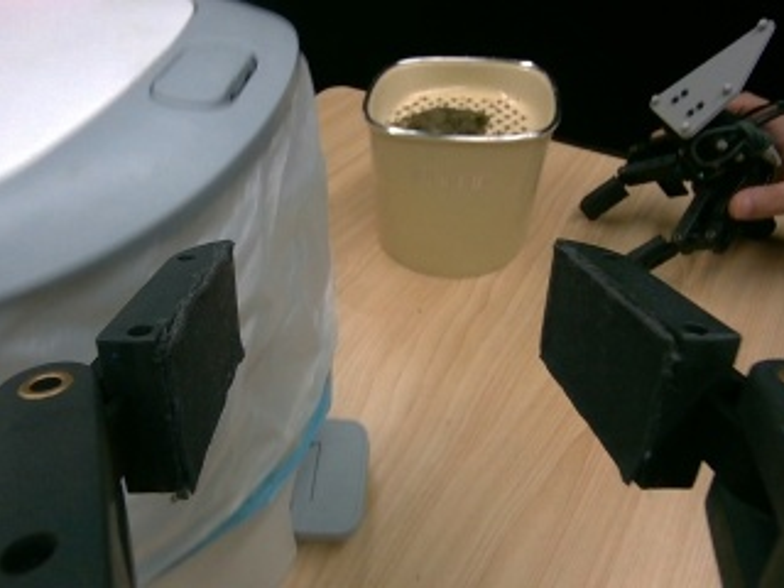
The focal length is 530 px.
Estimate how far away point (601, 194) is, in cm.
47.5
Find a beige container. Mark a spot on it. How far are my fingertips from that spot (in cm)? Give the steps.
Where the fingertips would meet: at (381, 271), depth ≈ 10.8 cm
Beige container: at (456, 180), depth ≈ 38.0 cm
Forward = object depth - fingertip depth = 38.0 - 10.8 = 27.2 cm
Right of the fingertips ≈ 6.6 cm
Down from the fingertips ≈ -7.7 cm
Total distance = √(forward² + right² + down²) = √(27.2² + 6.6² + (-7.7)²) = 29.0 cm
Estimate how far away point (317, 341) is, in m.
0.194
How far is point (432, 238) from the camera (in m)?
0.424
